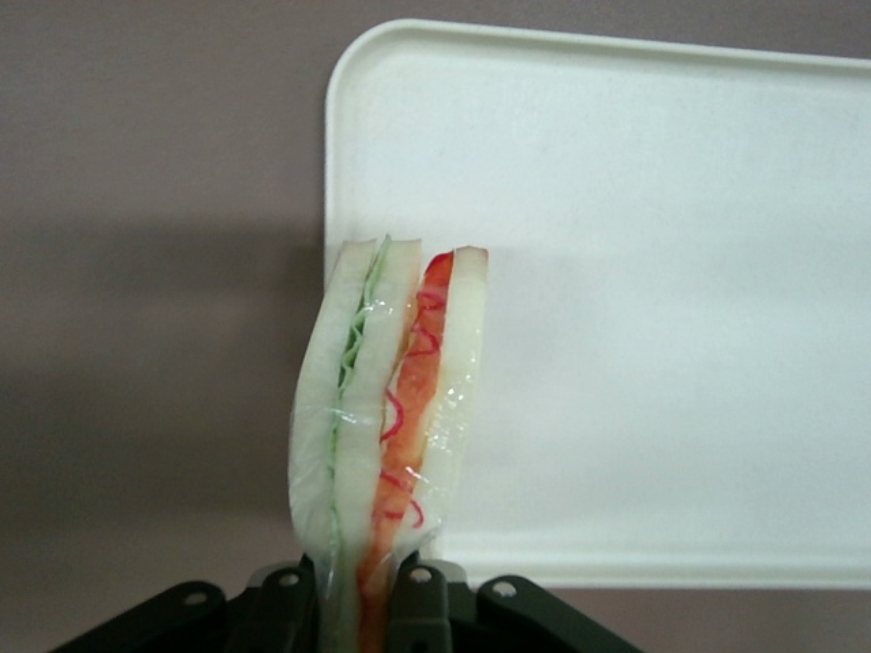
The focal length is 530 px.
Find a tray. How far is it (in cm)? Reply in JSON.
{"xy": [653, 272], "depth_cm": 24.8}
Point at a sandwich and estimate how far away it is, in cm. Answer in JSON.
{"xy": [388, 408], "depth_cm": 13.7}
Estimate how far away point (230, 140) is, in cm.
22.5
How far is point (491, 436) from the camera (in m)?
0.266
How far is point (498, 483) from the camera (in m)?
0.273
